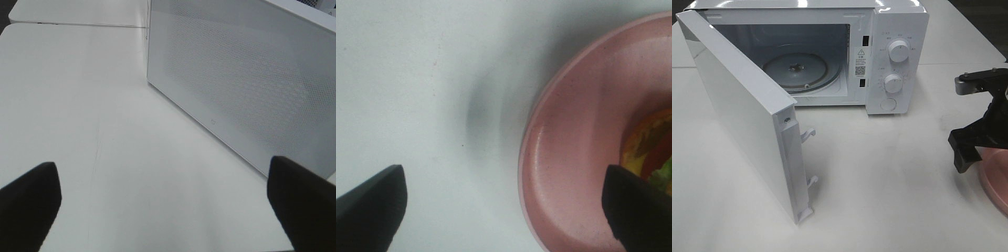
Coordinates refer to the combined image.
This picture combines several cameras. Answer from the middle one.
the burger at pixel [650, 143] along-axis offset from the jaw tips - 2.0 in.
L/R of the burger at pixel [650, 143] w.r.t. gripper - Right.
